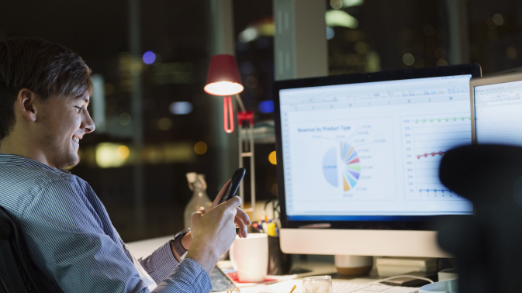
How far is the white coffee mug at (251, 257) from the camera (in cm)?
155.5
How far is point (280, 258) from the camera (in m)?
1.651
